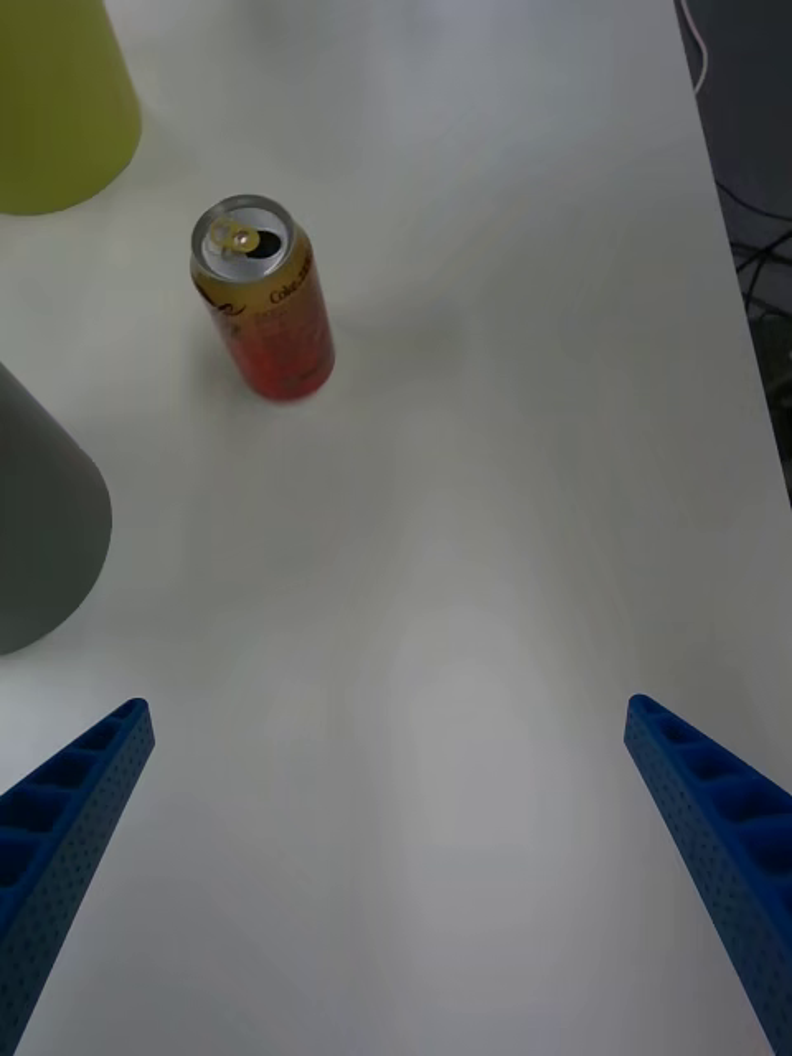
the can at pixel 266,301 real width	6.0 cm
farther item, the can at pixel 266,301 vs the green bin at pixel 60,99	The green bin
camera range to the gray bin at pixel 42,530	33.9 cm
